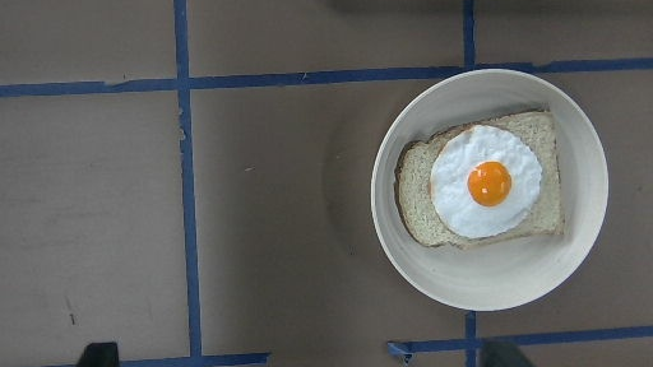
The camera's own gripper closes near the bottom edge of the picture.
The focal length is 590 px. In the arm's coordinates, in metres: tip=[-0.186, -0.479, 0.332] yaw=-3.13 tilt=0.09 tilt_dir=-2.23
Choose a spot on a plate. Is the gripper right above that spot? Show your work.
Plate: pixel (501, 275)
Where the gripper would land: (243, 197)
Gap right in the image: about 0.218 m
Gap up in the image: about -0.072 m
Image right, in the arm's axes = (cos(yaw), sin(yaw)) = (cos(-3.13), sin(-3.13)) = (-1.000, -0.012)
Image up, in the arm's axes = (-sin(yaw), cos(yaw)) = (0.012, -1.000)
Move = gap right * image right + gap up * image up = 0.218 * (-1.000, -0.012) + (-0.072) * (0.012, -1.000) = (-0.219, 0.069) m
New position = tip + move = (-0.186, -0.479) + (-0.219, 0.069) = (-0.405, -0.410) m
Distance to move = sqrt((-0.219)^2 + 0.069^2) = 0.230 m
Lined up (within 0.02 m)? 0.230 >= 0.02, so no
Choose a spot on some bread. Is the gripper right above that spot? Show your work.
Bread: pixel (532, 126)
Where the gripper would land: (243, 197)
Gap right in the image: about 0.237 m
Gap up in the image: about 0.055 m
Image right, in the arm's axes = (cos(yaw), sin(yaw)) = (cos(-3.13), sin(-3.13)) = (-1.000, -0.012)
Image up, in the arm's axes = (-sin(yaw), cos(yaw)) = (0.012, -1.000)
Move = gap right * image right + gap up * image up = 0.237 * (-1.000, -0.012) + 0.055 * (0.012, -1.000) = (-0.236, -0.058) m
New position = tip + move = (-0.186, -0.479) + (-0.236, -0.058) = (-0.422, -0.537) m
Distance to move = sqrt((-0.236)^2 + (-0.058)^2) = 0.243 m
Lined up (within 0.02 m)? 0.243 >= 0.02, so no
